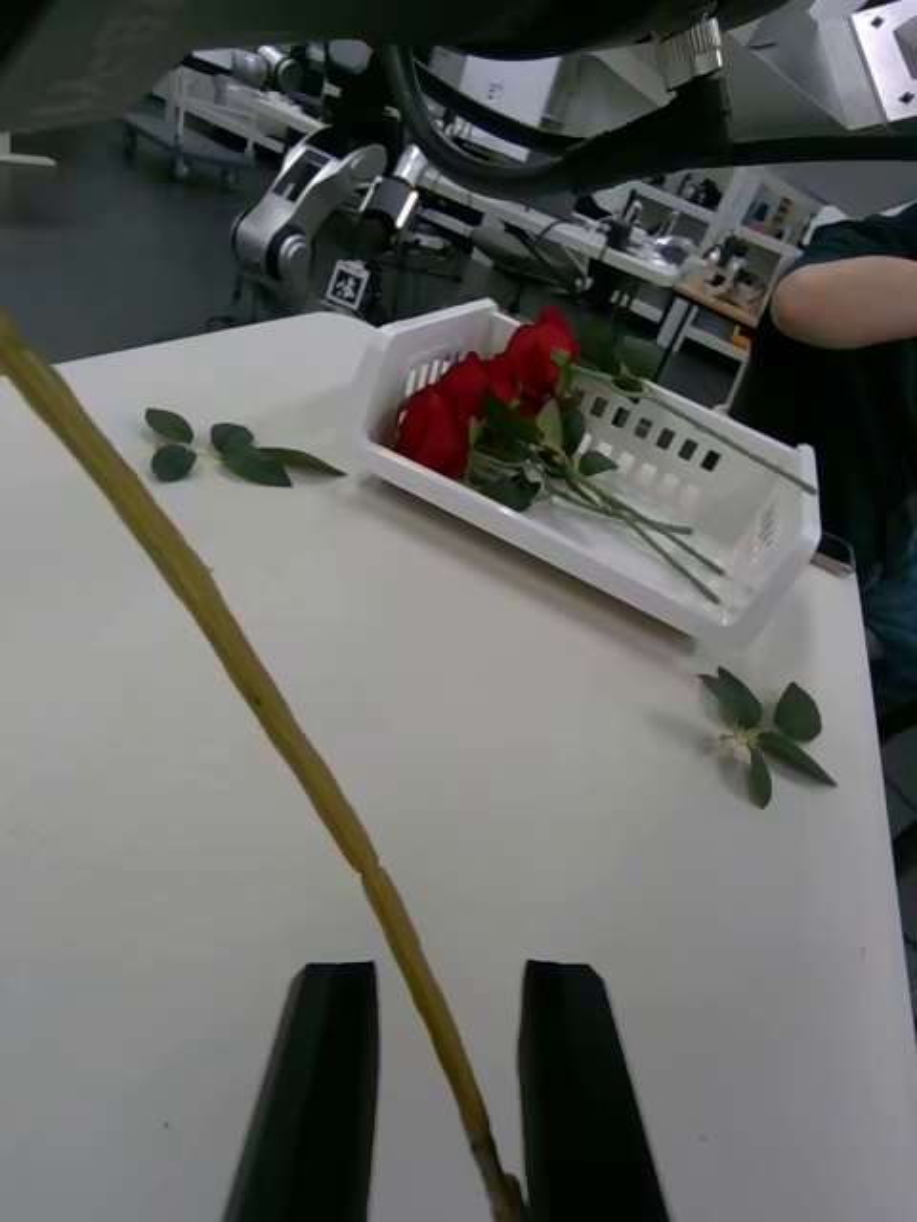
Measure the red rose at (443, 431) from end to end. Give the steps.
Actual size ≈ 5.9 cm
Opposite edges: (402, 417), (469, 440)
Size in the image = √((469 - 402)² + (440 - 417)²) = 71 px
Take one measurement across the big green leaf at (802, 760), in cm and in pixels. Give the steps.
Actual size ≈ 5.4 cm
Opposite edges: (759, 735), (827, 774)
Size in the image = √((827 - 759)² + (774 - 735)²) = 78 px
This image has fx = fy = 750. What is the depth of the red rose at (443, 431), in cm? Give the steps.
Depth = focal length × actual size / size in the image = 750 × 5.9 / 71 = 62.3 cm
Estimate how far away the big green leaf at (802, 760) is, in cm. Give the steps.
Depth = focal length × actual size / size in the image = 750 × 5.4 / 78 = 51.9 cm
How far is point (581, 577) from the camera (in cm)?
57.9
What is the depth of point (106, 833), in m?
0.314
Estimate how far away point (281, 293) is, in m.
1.957
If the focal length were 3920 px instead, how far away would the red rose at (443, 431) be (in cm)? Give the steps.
Depth = focal length × actual size / size in the image = 3920 × 5.9 / 71 = 325.7 cm
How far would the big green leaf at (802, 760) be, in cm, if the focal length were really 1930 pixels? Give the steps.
Depth = focal length × actual size / size in the image = 1930 × 5.4 / 78 = 133.6 cm
